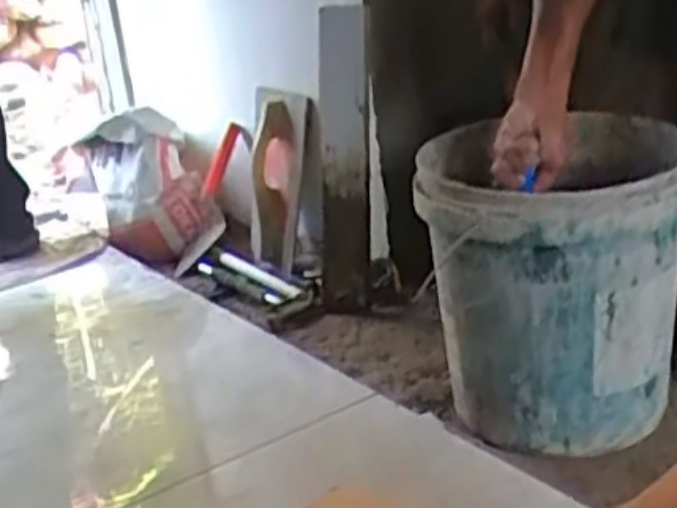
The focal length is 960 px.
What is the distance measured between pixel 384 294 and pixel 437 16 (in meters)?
0.435

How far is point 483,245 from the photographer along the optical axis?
95.4cm

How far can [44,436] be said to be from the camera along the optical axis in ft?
3.690

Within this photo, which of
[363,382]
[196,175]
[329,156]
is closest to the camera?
[363,382]

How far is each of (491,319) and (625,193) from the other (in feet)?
0.654

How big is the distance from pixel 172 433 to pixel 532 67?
1.889ft

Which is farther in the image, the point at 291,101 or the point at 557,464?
the point at 291,101

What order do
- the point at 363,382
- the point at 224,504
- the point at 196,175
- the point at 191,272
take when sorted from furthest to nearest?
the point at 196,175, the point at 191,272, the point at 363,382, the point at 224,504

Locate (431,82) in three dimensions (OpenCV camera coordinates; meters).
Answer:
(0.127, -0.233, 1.300)

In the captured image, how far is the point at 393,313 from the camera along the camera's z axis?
1.462 m

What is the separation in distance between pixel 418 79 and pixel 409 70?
4.1 centimetres

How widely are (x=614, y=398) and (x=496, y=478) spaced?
0.531ft

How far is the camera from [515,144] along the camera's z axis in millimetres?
997

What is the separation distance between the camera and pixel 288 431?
3.586 ft

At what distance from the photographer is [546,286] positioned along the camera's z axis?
3.091 feet

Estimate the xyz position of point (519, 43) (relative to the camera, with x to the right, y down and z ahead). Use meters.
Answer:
(0.221, -0.257, 1.166)

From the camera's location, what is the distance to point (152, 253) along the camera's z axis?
1963mm

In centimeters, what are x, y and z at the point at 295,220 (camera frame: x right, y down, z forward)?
(-6.7, -5.3, 149.7)

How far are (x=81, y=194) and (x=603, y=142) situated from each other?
121.1 centimetres

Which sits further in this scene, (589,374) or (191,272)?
(191,272)

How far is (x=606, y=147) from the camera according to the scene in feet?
3.659

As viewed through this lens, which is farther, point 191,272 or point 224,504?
point 191,272

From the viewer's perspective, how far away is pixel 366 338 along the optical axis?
1.358m
